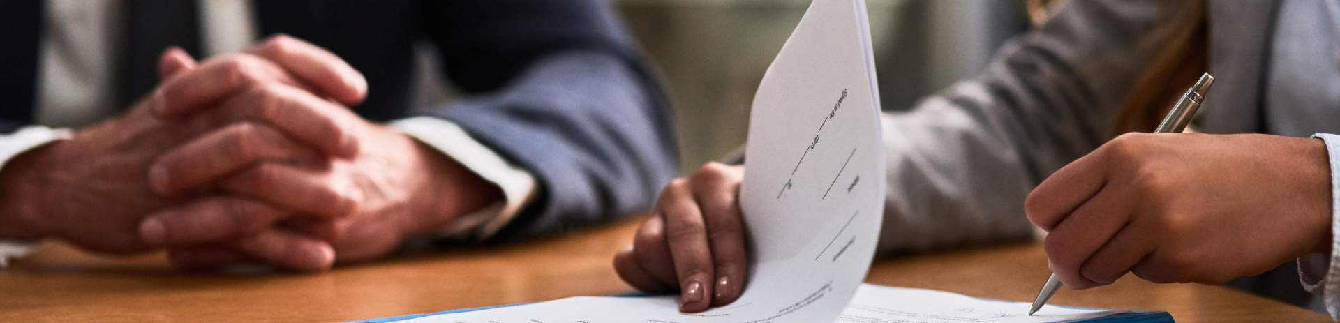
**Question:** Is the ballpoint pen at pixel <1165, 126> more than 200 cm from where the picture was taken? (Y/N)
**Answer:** N

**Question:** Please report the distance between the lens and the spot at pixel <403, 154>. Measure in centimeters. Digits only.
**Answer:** 90.6

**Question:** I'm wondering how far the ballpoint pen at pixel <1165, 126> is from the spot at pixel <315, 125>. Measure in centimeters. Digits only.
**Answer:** 48.1

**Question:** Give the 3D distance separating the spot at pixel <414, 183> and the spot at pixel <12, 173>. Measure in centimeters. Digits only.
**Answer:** 24.7

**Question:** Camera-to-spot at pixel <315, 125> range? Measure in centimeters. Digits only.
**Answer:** 83.3

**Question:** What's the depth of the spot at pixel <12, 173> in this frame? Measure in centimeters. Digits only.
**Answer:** 87.1

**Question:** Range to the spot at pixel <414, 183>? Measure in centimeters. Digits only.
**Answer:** 89.9

